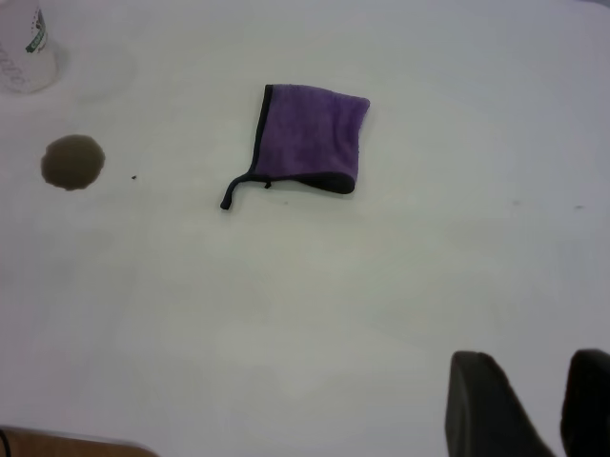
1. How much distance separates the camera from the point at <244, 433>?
Approx. 17.9 inches
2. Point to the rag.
<313, 137>
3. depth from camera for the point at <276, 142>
Approx. 22.8 inches
